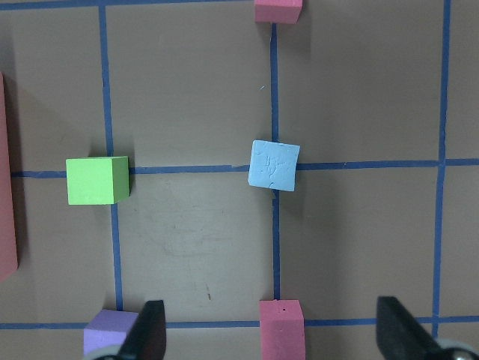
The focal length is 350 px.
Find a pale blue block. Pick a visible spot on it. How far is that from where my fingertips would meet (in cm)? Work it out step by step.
Where the fingertips would meet: pixel (268, 306), depth ≈ 16.0 cm
Pale blue block: pixel (273, 159), depth ≈ 44.5 cm
Ahead = object depth − fingertip depth = 44.5 − 16.0 = 28.5 cm
Right of the fingertips ≈ 2.9 cm
Down from the fingertips ≈ -8.6 cm
Total distance = √(ahead² + right² + down²) = √(28.5² + 2.9² + (-8.6)²) = 29.9 cm
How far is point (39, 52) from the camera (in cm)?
49.4
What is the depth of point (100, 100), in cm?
50.0
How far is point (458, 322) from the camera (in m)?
0.525
